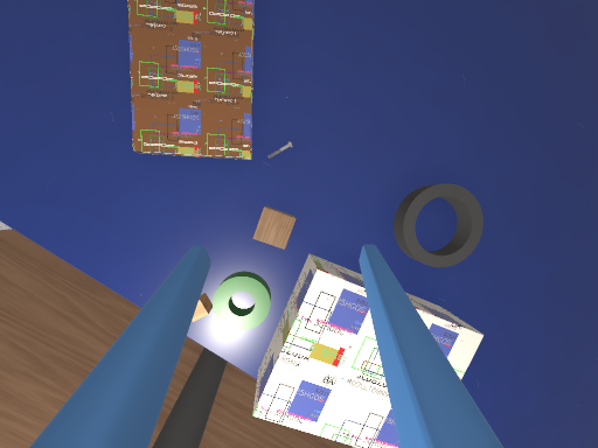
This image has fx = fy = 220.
Relative to the camera, the book near (192, 77) sits at a depth of 24.5 centimetres.
Point (342, 197) lies at roughly 28.9 centimetres from the camera.
From where the picture was taken, the bolt near (280, 149) is about 27.1 centimetres away.
From where the picture was taken, the block near (275, 228) is about 24.8 centimetres away.
Of the two, point (591, 196) and point (220, 92), the farther is point (591, 196).
From the look of it, the box near (341, 359) is 24.0 centimetres from the camera.
In this photo, of point (46, 69) and point (596, 85), the more distant one is point (596, 85).
The photo places the cube near (202, 307) at a depth of 26.8 centimetres.
